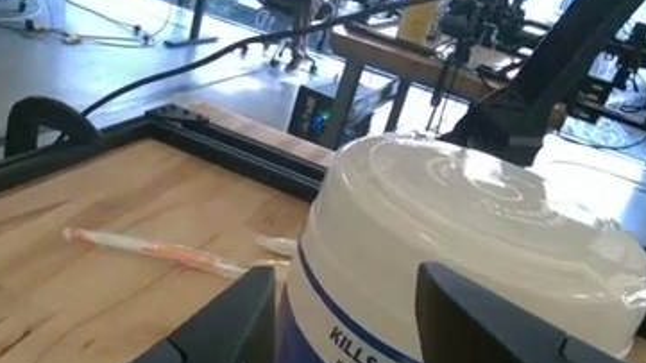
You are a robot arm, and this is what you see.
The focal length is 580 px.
(1) Please estimate how far the spot at pixel (194, 274) lies from the spot at pixel (153, 4). (Unit: inches) Tell me briefly.
Solution: My estimate is 188.1 in.
(2) How far back from the lens is the spot at pixel (22, 342)? (Unit: inches) Tell me briefly.
Solution: It's roughly 14.0 in from the lens.
(3) Tell me: the spot at pixel (153, 4) or the spot at pixel (47, 308), which is nearer the camera? Tell me briefly.
Solution: The spot at pixel (47, 308) is in front.
(4) Can you tell how far the spot at pixel (593, 106) is from the camera? (Unit: inches) Tell me briefly.
Solution: 79.6 in from the camera.
(5) How far from the camera would you say the spot at pixel (43, 220) is? (Unit: inches) Tell me briefly.
Solution: Close to 18.9 in.
(6) please estimate depth for the spot at pixel (194, 274)
(Unit: inches) Tell me briefly.
Solution: I'd say 18.6 in.
(7) Find the distance between the spot at pixel (9, 29) and the camera. (Unit: inches) Tell me briefly.
Solution: Approximately 149.5 in.
